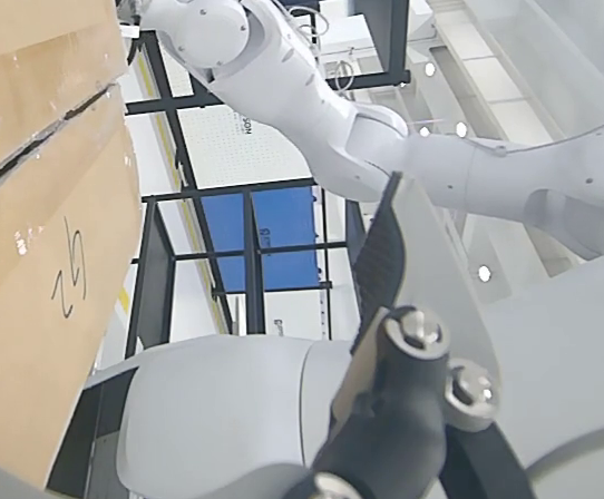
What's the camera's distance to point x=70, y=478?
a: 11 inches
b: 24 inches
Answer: b
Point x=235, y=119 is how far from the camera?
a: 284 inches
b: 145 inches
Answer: b
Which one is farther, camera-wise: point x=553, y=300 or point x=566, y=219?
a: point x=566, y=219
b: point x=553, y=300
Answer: a
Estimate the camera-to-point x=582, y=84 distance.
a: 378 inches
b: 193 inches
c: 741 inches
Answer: b
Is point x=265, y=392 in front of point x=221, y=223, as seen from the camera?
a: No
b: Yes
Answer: b
